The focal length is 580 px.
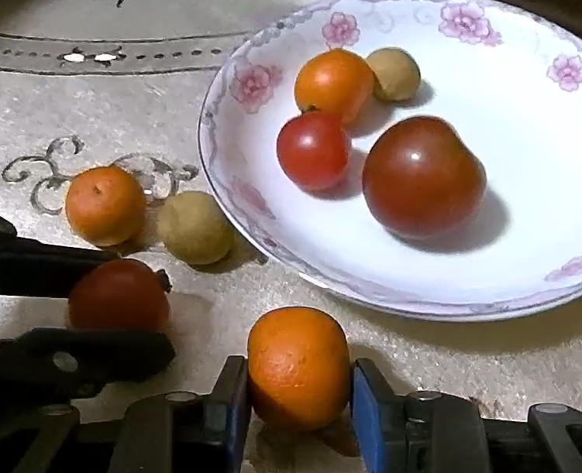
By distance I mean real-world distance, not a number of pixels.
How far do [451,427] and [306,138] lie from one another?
0.137 meters

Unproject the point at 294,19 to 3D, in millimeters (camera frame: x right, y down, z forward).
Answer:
(1, -99, 250)

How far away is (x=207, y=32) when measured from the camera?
300mm

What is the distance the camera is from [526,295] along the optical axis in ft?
0.517

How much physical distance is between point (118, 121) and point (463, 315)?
0.184 metres

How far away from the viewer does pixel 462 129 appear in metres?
0.236

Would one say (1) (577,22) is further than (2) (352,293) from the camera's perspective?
Yes

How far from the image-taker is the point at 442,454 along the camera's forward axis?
0.256ft

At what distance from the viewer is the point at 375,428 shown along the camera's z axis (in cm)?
10.3

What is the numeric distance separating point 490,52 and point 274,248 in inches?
6.19

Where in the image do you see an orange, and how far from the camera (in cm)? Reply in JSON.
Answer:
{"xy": [296, 367], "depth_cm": 13.1}

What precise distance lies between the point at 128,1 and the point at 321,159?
0.671 ft

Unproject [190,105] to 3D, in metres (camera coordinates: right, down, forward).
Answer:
(-0.048, -0.062, 0.264)

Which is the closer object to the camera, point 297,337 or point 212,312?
point 297,337

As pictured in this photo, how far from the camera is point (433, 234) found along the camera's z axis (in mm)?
186

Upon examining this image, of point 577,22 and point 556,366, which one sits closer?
point 556,366

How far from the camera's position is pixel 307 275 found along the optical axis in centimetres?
16.6

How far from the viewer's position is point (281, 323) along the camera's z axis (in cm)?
13.8
